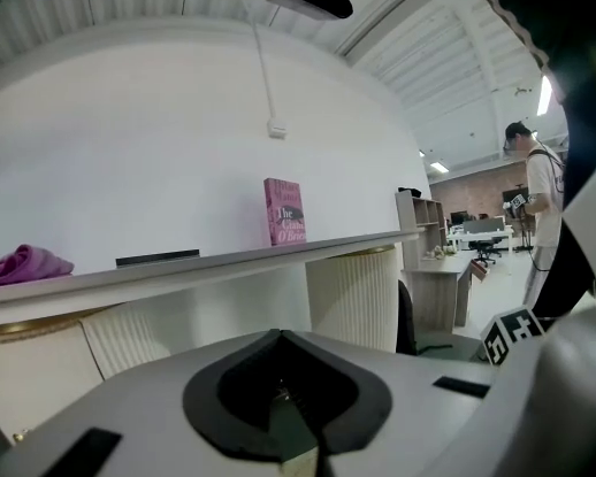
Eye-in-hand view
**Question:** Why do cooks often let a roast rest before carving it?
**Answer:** Resting helps the meat keep more of its juices when it is cut.

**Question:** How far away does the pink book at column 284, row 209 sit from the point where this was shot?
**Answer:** 64 centimetres

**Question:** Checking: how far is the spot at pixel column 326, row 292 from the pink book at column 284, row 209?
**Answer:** 34 centimetres

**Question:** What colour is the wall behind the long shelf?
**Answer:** The wall is white.

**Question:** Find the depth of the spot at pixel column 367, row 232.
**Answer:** 109 centimetres

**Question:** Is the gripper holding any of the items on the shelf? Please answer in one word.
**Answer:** No

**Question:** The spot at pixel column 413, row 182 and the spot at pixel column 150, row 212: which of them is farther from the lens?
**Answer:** the spot at pixel column 413, row 182

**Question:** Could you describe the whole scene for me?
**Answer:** This is a wide-angle view of a bright indoor workspace, with a long shelf or tabletop running along a white wall and a few items resting on it. On the right, a person in a cap stands near desks and an office chair. Part of a gripper fills the bottom of the view.

